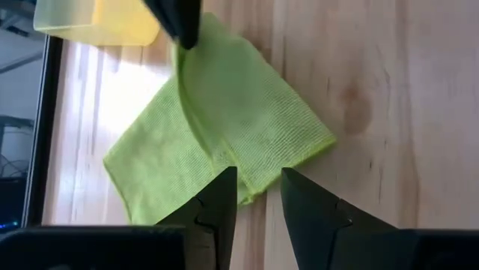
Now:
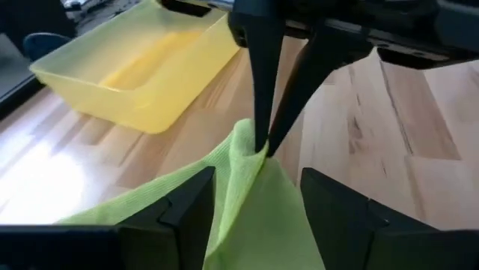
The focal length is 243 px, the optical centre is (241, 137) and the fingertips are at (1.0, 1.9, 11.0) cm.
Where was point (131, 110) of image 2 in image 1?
[117, 34]
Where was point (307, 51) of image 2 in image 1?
out of view
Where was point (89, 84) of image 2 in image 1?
[85, 26]
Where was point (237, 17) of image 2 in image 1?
out of view
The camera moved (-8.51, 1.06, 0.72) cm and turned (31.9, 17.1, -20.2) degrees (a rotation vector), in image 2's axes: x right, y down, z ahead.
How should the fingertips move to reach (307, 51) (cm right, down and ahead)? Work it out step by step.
In image 1: out of view, so can't triangulate
Depth by eye ≈ 12.1 cm
Right of the camera = (x − centre x) × depth / focal length = (307 − 241) × 12.1 / 243 = 3.3 cm
Down from the camera = (y − centre y) × depth / focal length = (51 − 137) × 12.1 / 243 = -4.3 cm
From the fingertips = (right, down, depth) − fingertips = (3.3, -4.3, 12.1) − (1.0, 1.9, 11.0) = (2.3, -6.2, 1.1) cm
Between the fingers? no
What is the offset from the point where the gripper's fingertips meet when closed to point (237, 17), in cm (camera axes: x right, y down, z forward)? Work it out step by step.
In image 1: out of view, so can't triangulate
Depth by eye ≈ 12.2 cm
Right of the camera = (x − centre x) × depth / focal length = (237 − 241) × 12.2 / 243 = -0.2 cm
Down from the camera = (y − centre y) × depth / focal length = (17 − 137) × 12.2 / 243 = -6.0 cm
From the fingertips = (right, down, depth) − fingertips = (-0.2, -6.0, 12.2) − (1.0, 1.9, 11.0) = (-1.2, -7.9, 1.2) cm
Between the fingers? no
